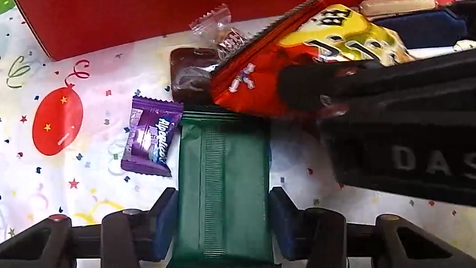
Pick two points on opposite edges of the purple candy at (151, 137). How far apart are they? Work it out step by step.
Physical size ≈ 4.0 cm
Opposite edges: (145, 174), (158, 100)
Size in the image = √((158 - 145)² + (174 - 100)²) = 75 px
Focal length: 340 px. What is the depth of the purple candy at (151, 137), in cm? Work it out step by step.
Distance = focal length × physical size / size in the image = 340 × 4.0 / 75 = 18.1 cm
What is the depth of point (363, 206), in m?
0.170
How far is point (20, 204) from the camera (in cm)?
16.4
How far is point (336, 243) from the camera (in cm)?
8.1
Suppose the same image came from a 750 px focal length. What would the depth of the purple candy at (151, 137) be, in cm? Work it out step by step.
Distance = focal length × physical size / size in the image = 750 × 4.0 / 75 = 40.0 cm
